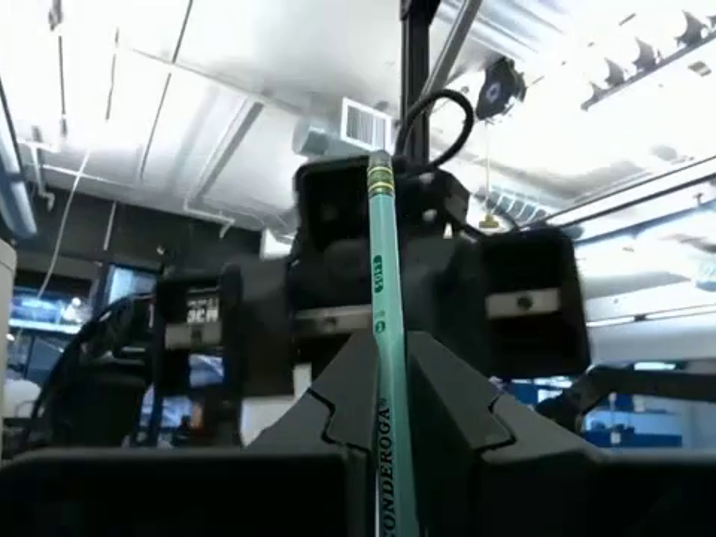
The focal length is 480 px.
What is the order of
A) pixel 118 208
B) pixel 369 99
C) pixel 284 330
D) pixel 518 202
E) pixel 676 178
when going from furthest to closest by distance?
1. pixel 118 208
2. pixel 518 202
3. pixel 369 99
4. pixel 676 178
5. pixel 284 330

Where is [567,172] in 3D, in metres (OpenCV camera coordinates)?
(1.477, -0.678, 3.424)

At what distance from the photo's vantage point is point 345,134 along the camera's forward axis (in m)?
2.970

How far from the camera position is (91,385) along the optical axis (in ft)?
1.384

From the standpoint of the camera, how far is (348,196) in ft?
0.769

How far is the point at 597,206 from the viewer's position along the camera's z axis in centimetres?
295.7

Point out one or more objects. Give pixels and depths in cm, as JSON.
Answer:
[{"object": "teal pencil", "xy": [381, 284], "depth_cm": 10.7}]

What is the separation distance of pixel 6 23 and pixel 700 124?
3538 mm

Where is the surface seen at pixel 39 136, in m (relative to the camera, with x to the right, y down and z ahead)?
(-2.313, -0.959, 3.452)

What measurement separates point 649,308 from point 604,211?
2.544 m

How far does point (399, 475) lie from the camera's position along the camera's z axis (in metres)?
0.087

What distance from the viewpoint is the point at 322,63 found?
265.6cm

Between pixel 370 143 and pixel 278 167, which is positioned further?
pixel 278 167

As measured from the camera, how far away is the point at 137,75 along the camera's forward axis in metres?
2.796

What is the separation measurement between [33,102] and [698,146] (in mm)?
3967

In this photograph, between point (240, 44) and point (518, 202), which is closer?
point (240, 44)

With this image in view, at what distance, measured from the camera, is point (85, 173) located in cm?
393.5

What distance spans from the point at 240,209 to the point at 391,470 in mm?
4493
